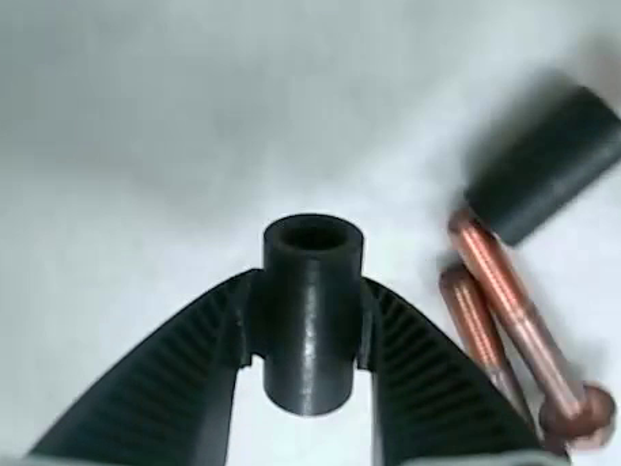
farther of the point at (233, 224) and the upright black sleeve @ (313, 315) = point at (233, 224)
farther of the point at (472, 284) and the point at (373, 298) = point at (472, 284)
farther of the point at (7, 170) and the point at (144, 14) = point at (7, 170)
